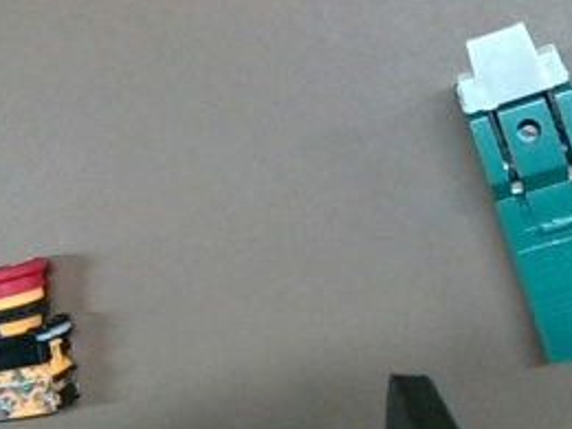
How far does the spot at pixel x=487, y=205 lie from the point of view of this shot? (in cm) Round it. about 38 cm
Give me the depth of the spot at pixel x=58, y=78. (in cm) Round it. about 43 cm
Is the spot at pixel x=16, y=335 nearer the camera than the spot at pixel x=518, y=267 is? Yes or no? no
